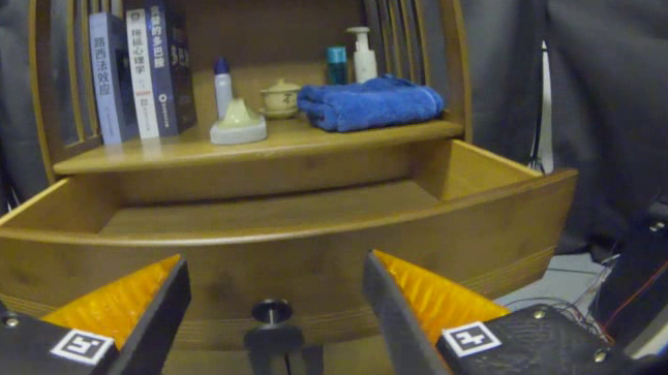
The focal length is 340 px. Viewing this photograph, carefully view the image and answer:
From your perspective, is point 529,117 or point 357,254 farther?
point 529,117

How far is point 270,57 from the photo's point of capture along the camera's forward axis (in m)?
0.688

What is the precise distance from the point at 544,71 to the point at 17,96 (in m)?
1.619

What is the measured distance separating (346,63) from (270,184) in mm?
332

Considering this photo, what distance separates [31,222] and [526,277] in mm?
507

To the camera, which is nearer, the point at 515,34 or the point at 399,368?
the point at 399,368

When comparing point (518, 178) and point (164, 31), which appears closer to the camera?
point (518, 178)

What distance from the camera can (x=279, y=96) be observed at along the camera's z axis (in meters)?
0.604

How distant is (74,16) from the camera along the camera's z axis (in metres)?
0.354

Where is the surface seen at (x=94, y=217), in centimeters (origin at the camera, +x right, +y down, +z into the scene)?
(-34.2, 6.6, 40.7)

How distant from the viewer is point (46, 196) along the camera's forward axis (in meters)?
0.288

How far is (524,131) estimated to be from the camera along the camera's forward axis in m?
1.033

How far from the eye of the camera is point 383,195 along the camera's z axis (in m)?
0.537

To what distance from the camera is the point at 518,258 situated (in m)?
0.271

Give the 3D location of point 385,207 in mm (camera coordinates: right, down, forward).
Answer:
(76, 34, 497)

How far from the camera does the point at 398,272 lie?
0.138m

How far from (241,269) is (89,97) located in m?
0.478

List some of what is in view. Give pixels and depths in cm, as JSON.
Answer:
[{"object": "folded blue towel", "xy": [370, 102], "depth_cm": 45.0}, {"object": "lidded pot", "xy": [279, 100], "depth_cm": 60.7}, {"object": "pale dish", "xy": [239, 125], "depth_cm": 42.2}, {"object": "drawer", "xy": [269, 233], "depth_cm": 20.4}, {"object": "wooden cabinet", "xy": [248, 57], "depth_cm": 67.7}, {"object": "pump bottle", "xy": [364, 55], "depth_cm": 64.1}]
